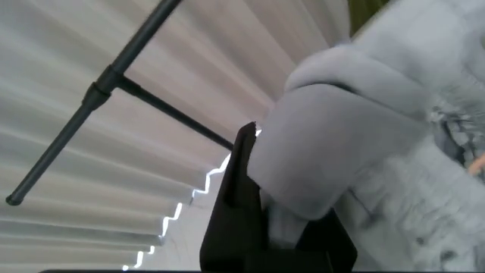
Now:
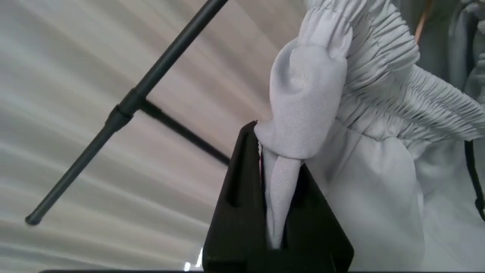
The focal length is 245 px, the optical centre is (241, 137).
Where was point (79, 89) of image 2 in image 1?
[34, 54]
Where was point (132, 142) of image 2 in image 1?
[101, 110]
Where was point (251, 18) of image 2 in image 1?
out of view
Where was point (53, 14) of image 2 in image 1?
out of view
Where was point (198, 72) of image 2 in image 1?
[168, 34]
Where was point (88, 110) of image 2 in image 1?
[48, 77]
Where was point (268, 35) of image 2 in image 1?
out of view
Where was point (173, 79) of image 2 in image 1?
hidden
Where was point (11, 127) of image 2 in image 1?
out of view
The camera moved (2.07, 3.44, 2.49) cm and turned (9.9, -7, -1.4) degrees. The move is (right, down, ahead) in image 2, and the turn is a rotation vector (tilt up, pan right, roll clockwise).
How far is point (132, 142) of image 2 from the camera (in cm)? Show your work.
Same point in image 1: (101, 110)
Lens distortion: small
Corrected for the turn = (101, 110) rotated by (-9.9, 7, 1.4) degrees = (139, 150)
Disparity in y = 150 − 142 = 8 px, too small to triangulate
Depth by eye ≈ 113.0 cm
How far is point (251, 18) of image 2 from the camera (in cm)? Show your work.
Same point in image 1: out of view, so can't triangulate
Depth by eye ≈ 103.5 cm
